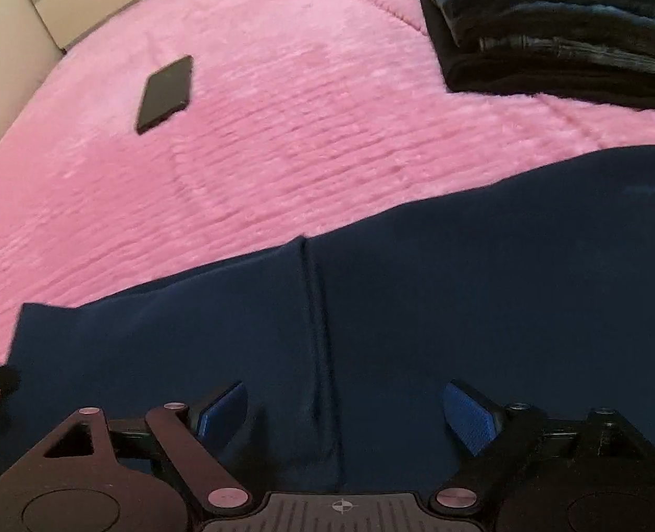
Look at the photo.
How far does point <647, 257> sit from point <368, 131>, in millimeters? Roughly 219 mm in a straight line.
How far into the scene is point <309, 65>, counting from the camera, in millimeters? The camera is 368 mm from point <309, 65>.
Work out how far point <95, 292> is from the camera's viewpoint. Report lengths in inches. It's roughly 11.2 in from the lens.
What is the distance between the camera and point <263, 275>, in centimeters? 21.5 cm.
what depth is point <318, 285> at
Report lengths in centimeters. Its depth is about 20.1 cm.
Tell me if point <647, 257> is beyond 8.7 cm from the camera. yes
